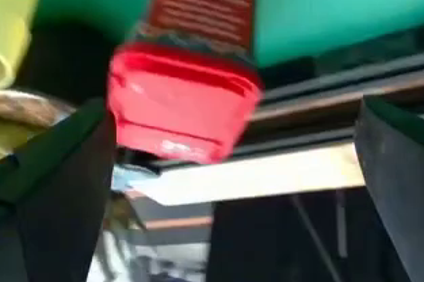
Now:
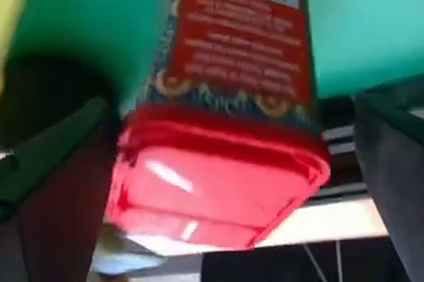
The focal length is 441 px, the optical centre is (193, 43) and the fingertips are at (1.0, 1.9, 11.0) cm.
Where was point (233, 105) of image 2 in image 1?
[191, 44]
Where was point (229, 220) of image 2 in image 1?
[193, 133]
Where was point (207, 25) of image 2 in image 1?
out of view
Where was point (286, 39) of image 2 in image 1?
[238, 2]
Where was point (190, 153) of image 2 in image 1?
[160, 77]
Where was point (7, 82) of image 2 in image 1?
[32, 41]
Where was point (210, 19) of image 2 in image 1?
out of view
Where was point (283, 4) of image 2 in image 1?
out of view
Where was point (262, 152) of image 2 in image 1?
[208, 76]
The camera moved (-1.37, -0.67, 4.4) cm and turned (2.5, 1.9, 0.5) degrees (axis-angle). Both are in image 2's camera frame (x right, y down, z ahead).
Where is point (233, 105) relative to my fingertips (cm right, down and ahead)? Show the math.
Same point in image 1: (191, 44)
Lens distortion: small
Without the rotation = (191, 44) rotated by (-2.5, -1.9, -0.5) degrees = (176, 63)
Disparity in x = 176 - 233 = -57 px
Pixels from centre = 176 - 193 = -17 px
Depth = (focal length · move right - pixels from centre · move ahead) / disparity = (441 · (-1.37) - (-17) · 4.4) / (-57) = (-604.17 - (-74.8)) / (-57) = -529.37 / (-57) = 9.3 cm
Right of the camera = (x - centre x) · depth / focal length = (233 - 193) · 9.3 / 441 = 0.8 cm
Down from the camera = (y - centre y) · depth / focal length = (105 - 43) · 9.3 / 441 = 1.3 cm
From the fingertips = (right, down, depth) - fingertips = (0.8, 1.3, 9.3) - (1.0, 1.9, 11.0) = (-0.2, -0.6, -1.7) cm
Would closing now pinch that exact spot? maybe
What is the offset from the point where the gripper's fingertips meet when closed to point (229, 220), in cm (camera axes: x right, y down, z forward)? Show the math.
Same point in image 1: (193, 133)
Lens distortion: small
Without the rotation = (193, 133) rotated by (-2.5, -1.9, -0.5) degrees = (179, 153)
Disparity in y = 153 - 220 = -67 px
Pixels from centre = 153 - 43 = 110 px
Depth = (focal length · move down - pixels from centre · move ahead) / disparity = (441 · (-0.67) - 110 · 4.4) / (-67) = (-295.47 - 484) / (-67) = -779.47 / (-67) = 11.6 cm
Right of the camera = (x - centre x) · depth / focal length = (229 - 193) · 11.6 / 441 = 0.9 cm
Down from the camera = (y - centre y) · depth / focal length = (220 - 43) · 11.6 / 441 = 4.7 cm
From the fingertips = (right, down, depth) - fingertips = (0.9, 4.7, 11.6) - (1.0, 1.9, 11.0) = (-0.1, 2.8, 0.6) cm
Would closing now pinch that exact spot? no
